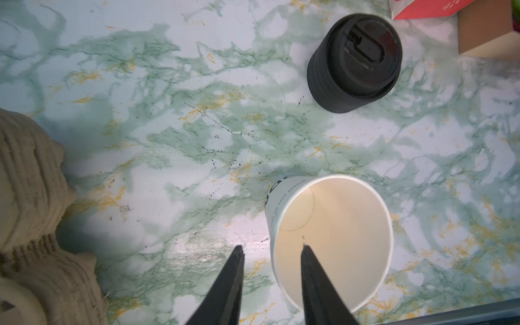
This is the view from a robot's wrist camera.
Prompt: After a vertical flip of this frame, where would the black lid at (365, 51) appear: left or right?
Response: right

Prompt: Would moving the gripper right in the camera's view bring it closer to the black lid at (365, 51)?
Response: yes

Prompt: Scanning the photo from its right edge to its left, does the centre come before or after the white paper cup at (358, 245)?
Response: after

